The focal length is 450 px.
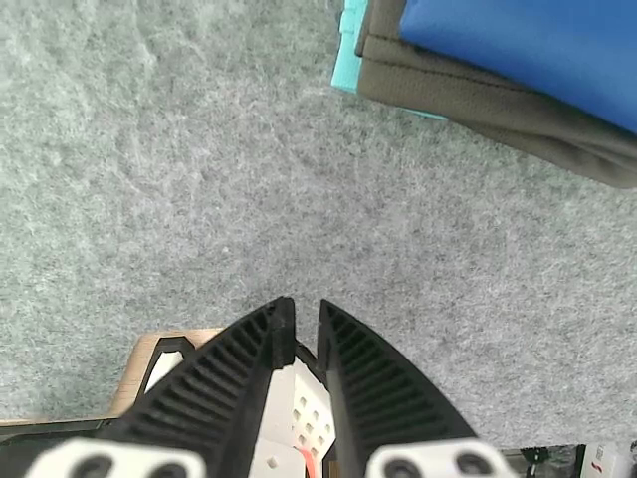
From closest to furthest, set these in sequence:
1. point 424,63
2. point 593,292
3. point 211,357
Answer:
point 211,357
point 424,63
point 593,292

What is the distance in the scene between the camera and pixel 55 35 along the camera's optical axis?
0.175 metres

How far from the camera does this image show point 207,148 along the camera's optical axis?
0.192 m

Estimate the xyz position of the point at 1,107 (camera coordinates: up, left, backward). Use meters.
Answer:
(0.055, 0.135, -0.185)

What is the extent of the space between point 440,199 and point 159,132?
0.125 meters

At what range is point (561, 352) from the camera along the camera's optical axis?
0.235m

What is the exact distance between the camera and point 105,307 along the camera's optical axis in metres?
0.223

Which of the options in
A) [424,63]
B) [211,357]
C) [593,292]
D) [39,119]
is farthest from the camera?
[593,292]

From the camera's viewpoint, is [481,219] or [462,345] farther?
[462,345]

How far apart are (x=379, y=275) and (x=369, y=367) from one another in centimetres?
11.4

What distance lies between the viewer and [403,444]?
0.082m

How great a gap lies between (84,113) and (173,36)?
5.0cm

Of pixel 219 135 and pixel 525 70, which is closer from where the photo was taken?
pixel 525 70

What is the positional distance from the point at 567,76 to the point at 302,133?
0.104 m

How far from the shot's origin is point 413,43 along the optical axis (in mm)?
120

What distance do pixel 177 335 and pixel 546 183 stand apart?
0.191m

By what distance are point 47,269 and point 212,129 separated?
4.23 inches

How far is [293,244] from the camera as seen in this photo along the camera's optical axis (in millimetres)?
210

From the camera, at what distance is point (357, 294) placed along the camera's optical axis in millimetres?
220

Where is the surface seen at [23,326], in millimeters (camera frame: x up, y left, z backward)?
(-44, 154, -227)

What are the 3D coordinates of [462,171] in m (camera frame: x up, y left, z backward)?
(0.030, -0.059, -0.197)

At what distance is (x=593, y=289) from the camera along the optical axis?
0.723 ft
